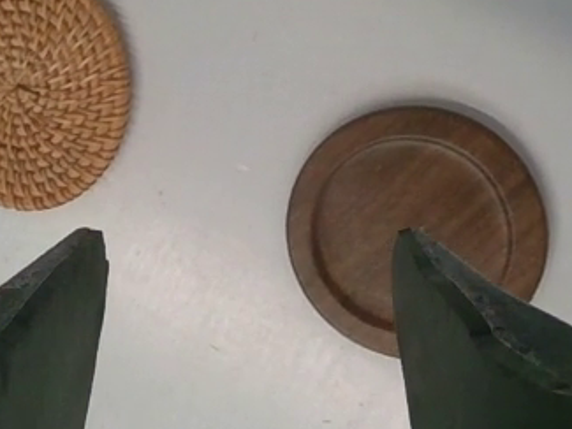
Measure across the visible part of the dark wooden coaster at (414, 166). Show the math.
True span: about 8.8 cm
Edges: (294, 270), (528, 173)
Span in pixels = sqrt((528 - 294)^2 + (270 - 173)^2) = 253 px
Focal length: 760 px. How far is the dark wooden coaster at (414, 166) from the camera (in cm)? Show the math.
Depth = focal length * true span / span in pixels = 760 * 8.8 / 253 = 26.4 cm
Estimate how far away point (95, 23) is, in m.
0.293
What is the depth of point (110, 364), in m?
0.312
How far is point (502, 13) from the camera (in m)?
0.251
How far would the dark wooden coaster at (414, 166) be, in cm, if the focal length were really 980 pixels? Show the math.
Depth = focal length * true span / span in pixels = 980 * 8.8 / 253 = 34.1 cm
